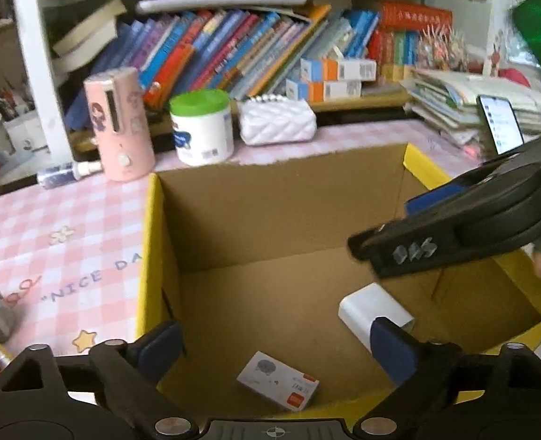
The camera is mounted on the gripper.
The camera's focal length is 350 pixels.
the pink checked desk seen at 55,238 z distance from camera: 0.407m
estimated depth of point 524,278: 0.185m
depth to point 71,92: 0.549m
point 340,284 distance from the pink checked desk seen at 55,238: 0.365m
